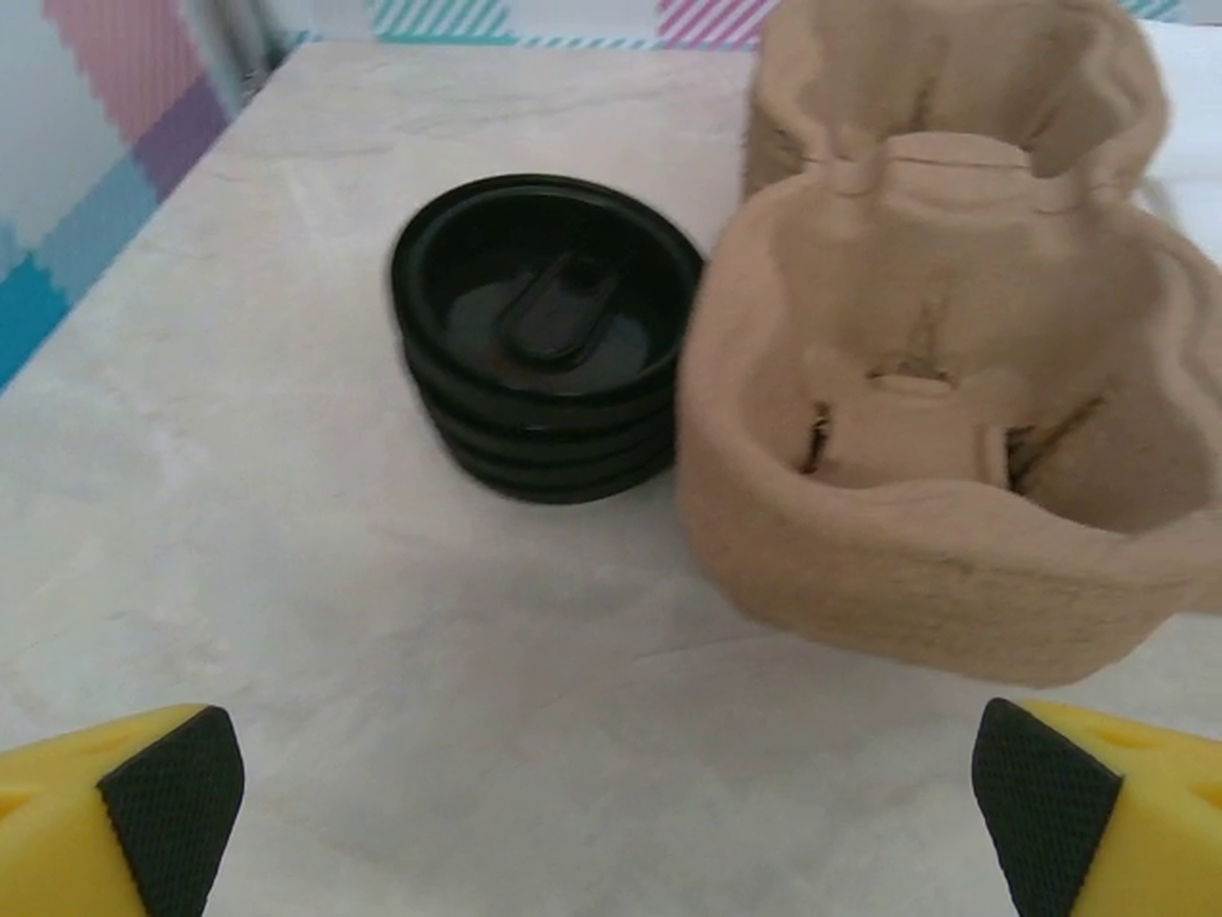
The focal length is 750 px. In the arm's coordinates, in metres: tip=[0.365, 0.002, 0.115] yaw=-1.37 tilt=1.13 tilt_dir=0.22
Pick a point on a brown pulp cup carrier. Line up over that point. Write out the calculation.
Brown pulp cup carrier: pixel (955, 440)
Spot straight below the gripper: (620, 886)
Error right in the image ≈ 0.082 m
Error up in the image ≈ 0.084 m
Image right, in the arm's axes = (cos(yaw), sin(yaw)) = (cos(-1.37), sin(-1.37)) = (0.199, -0.980)
Image up, in the arm's axes = (-sin(yaw), cos(yaw)) = (0.980, 0.199)
Move = error right × image right + error up × image up = 0.082 × (0.199, -0.980) + 0.084 × (0.980, 0.199) = (0.099, -0.064) m
Goal = tip + move = (0.365, 0.002) + (0.099, -0.064) = (0.464, -0.062) m
Distance to move = √(0.099² + (-0.064)²) = 0.118 m
Already lined up (within 0.02 m)? 0.118 ≥ 0.02, so no
